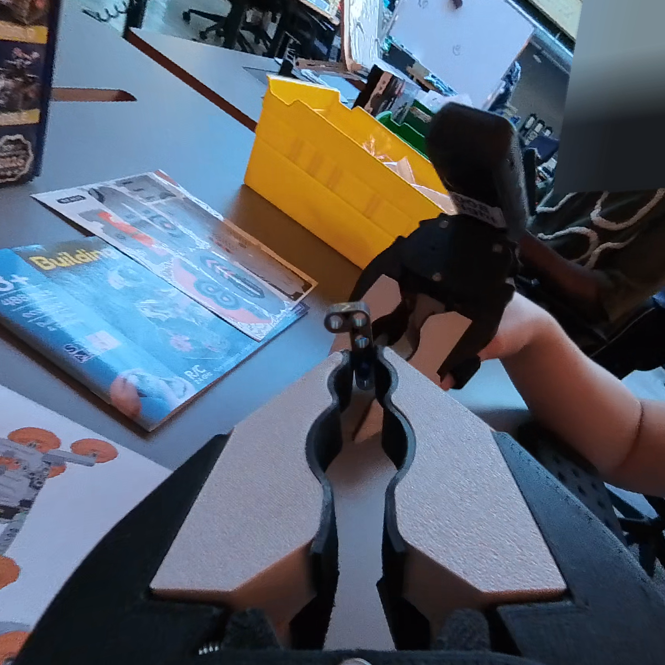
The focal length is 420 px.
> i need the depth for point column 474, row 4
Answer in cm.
326.7
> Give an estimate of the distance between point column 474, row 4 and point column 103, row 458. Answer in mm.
4008
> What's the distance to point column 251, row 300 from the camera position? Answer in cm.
32.8
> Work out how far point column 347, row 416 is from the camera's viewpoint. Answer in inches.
11.0
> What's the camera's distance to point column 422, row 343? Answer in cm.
25.5
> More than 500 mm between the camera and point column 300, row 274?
No
